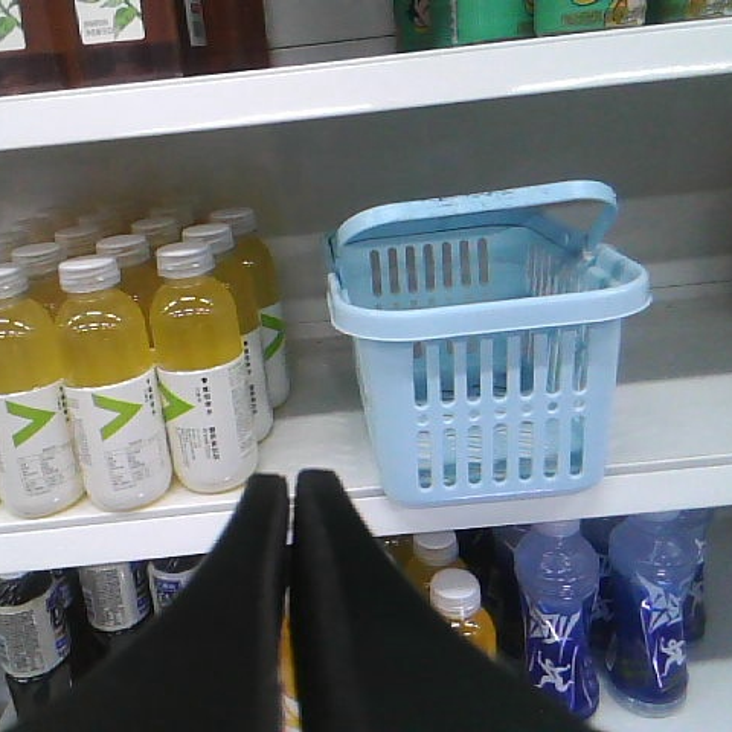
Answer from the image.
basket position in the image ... (494, 310)
